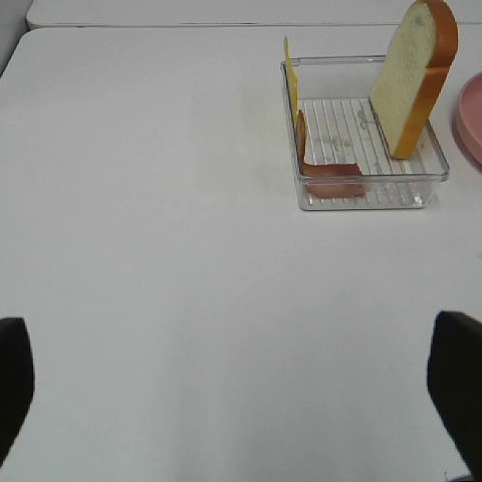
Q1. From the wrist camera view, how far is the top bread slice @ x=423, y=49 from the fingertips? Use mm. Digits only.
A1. 415

